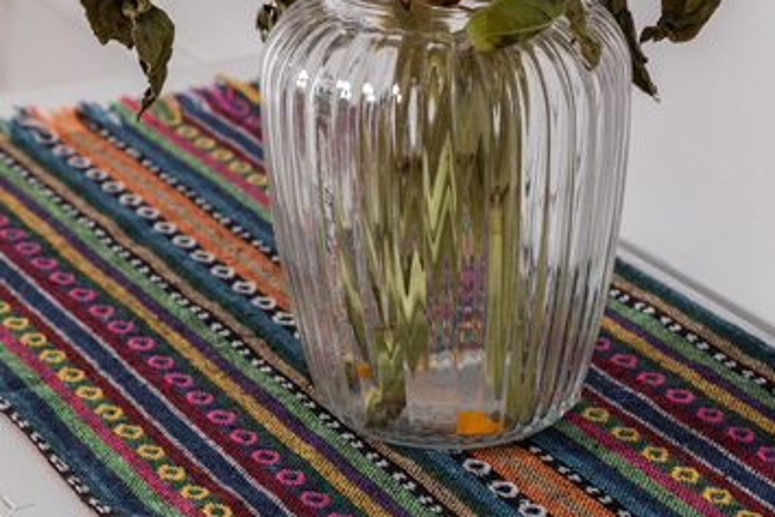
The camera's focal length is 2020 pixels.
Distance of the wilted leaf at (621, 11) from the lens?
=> 1005 mm.
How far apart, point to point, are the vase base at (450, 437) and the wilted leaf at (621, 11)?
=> 228 mm.
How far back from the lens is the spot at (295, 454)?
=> 999 mm.
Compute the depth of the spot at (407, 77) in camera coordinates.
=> 925 mm.
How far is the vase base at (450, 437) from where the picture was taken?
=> 1000 mm.
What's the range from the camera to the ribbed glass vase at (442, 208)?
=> 937 mm.
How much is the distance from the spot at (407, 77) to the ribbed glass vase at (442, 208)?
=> 63 mm.
